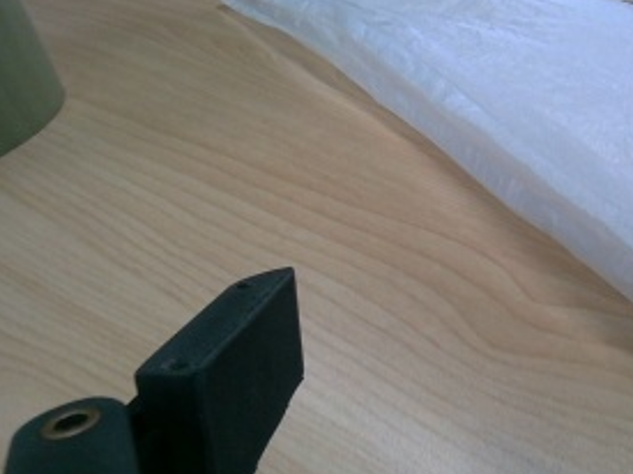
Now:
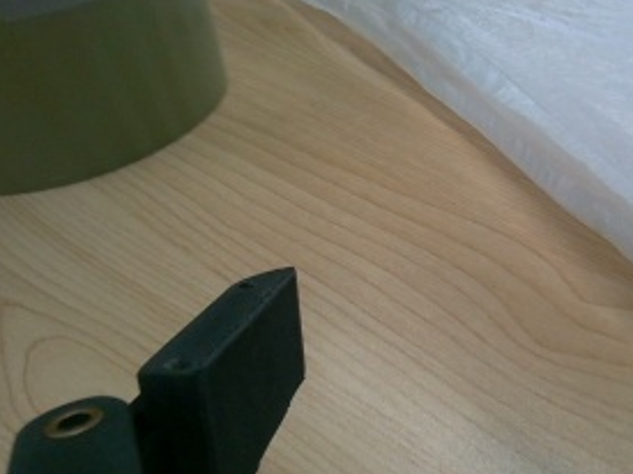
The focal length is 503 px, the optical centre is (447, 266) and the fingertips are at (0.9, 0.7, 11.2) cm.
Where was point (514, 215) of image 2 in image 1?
[465, 220]
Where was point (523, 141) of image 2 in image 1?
[472, 147]
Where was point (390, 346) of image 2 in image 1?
[344, 357]
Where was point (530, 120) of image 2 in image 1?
[477, 126]
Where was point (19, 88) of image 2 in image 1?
out of view
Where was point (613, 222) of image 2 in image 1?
[560, 222]
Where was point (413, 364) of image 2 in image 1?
[367, 374]
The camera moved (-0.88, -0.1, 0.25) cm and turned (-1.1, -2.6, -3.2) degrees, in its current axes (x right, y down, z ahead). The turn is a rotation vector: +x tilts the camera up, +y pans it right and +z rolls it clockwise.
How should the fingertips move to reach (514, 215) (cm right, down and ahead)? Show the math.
Match in image 1: (465, 220)
Lens distortion: small
Without the rotation = (465, 220) rotated by (1.1, 2.6, 3.2) degrees = (491, 212)
Disparity in x = 491 − 514 = -23 px
Pixels from centre = 491 − 447 = 44 px
Depth = (focal length × move right − pixels from centre × move ahead) ÷ disparity = (503 × (-0.88) − 44 × 0.25) ÷ (-23) = (-442.64 − 11) ÷ (-23) = -453.64 ÷ (-23) = 19.7 cm
Right of the camera = (x − centre x) × depth ÷ focal length = (514 − 447) × 19.7 ÷ 503 = 2.6 cm
Down from the camera = (y − centre y) × depth ÷ focal length = (215 − 266) × 19.7 ÷ 503 = -2.0 cm
Offset = (right, down, depth) − fingertips = (2.6, -2.0, 19.7) − (0.9, 0.7, 11.2) = (1.7, -2.7, 8.5) cm
Would the fingertips close on that exact spot? no
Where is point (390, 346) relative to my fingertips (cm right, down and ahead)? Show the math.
Match in image 1: (344, 357)
Lens distortion: small
Without the rotation = (344, 357) rotated by (1.1, 2.6, 3.2) degrees = (363, 341)
Disparity in x = 363 − 390 = -27 px
Pixels from centre = 363 − 447 = -84 px
Depth = (focal length × move right − pixels from centre × move ahead) ÷ disparity = (503 × (-0.88) − (-84) × 0.25) ÷ (-27) = (-442.64 − (-21)) ÷ (-27) = -421.64 ÷ (-27) = 15.6 cm
Right of the camera = (x − centre x) × depth ÷ focal length = (390 − 447) × 15.6 ÷ 503 = -1.8 cm
Down from the camera = (y − centre y) × depth ÷ focal length = (346 − 266) × 15.6 ÷ 503 = 2.5 cm
Offset = (right, down, depth) − fingertips = (-1.8, 2.5, 15.6) − (0.9, 0.7, 11.2) = (-2.7, 1.8, 4.4) cm
Would the fingertips close on that exact spot? no
